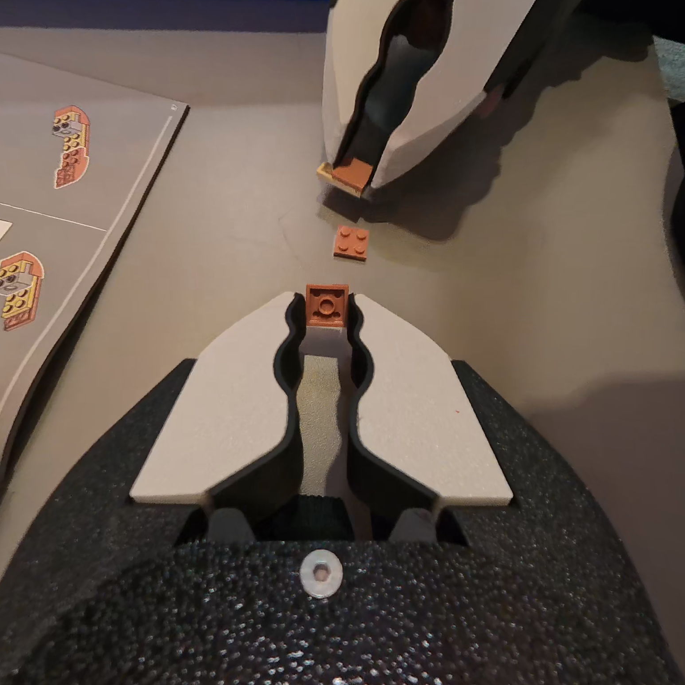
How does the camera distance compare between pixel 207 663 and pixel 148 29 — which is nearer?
pixel 207 663

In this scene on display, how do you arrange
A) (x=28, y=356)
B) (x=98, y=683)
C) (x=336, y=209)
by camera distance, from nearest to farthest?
(x=98, y=683) → (x=28, y=356) → (x=336, y=209)

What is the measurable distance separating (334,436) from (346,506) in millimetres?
27

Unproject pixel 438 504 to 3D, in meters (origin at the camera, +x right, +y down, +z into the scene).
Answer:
(0.016, 0.028, 0.064)

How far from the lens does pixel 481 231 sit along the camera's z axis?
192 mm

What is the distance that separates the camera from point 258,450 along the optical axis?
7.0 centimetres

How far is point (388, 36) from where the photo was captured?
140 millimetres

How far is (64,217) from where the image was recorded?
0.504 ft

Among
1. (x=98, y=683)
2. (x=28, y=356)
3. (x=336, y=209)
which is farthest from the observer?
(x=336, y=209)

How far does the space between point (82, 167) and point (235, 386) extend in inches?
6.22

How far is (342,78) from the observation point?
14.4 centimetres

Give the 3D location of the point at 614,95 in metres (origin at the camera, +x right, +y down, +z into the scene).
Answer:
(0.182, -0.166, 0.244)

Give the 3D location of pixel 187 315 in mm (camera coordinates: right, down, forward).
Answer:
(-68, -12, 153)

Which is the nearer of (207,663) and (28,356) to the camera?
(207,663)

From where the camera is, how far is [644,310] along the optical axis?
7.63 inches

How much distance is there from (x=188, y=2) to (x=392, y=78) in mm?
134

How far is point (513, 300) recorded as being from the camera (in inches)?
7.20

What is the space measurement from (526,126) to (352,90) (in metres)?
0.137

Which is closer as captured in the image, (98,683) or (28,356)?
(98,683)

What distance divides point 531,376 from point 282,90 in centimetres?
20.4

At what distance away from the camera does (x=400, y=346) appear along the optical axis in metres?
0.100

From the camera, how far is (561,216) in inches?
8.03
